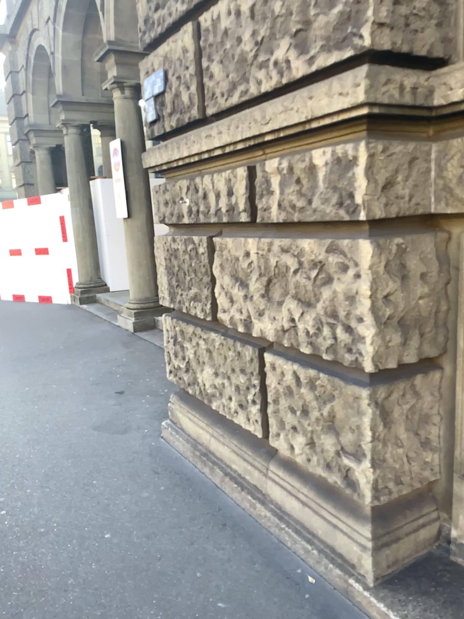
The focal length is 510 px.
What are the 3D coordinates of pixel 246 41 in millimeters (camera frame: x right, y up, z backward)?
(64, 1080, -2098)

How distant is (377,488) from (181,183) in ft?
6.04

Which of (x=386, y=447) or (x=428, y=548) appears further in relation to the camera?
(x=428, y=548)

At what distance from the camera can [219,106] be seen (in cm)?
235

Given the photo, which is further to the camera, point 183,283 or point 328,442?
point 183,283

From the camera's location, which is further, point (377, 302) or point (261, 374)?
point (261, 374)

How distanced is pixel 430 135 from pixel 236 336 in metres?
1.24

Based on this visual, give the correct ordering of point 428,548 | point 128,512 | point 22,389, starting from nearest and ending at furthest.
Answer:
point 428,548 → point 128,512 → point 22,389

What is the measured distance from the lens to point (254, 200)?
2.19 m

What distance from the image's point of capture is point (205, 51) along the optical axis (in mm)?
2412

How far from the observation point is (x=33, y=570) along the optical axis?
2217 millimetres

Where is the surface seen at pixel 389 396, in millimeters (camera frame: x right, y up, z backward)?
(554, -329, -1780)

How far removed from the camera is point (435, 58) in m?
1.64

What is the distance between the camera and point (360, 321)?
1747 millimetres

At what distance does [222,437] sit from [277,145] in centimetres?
159

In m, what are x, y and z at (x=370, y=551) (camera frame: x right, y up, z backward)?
(0.51, -0.91, -1.85)

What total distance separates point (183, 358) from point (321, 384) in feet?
4.31

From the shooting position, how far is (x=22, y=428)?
12.6 feet

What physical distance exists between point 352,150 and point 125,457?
2.37 metres

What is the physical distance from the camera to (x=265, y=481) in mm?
2434

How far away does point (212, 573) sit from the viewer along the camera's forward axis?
6.88 feet

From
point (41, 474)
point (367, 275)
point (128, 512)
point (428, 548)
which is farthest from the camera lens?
point (41, 474)

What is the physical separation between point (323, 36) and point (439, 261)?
0.86 metres
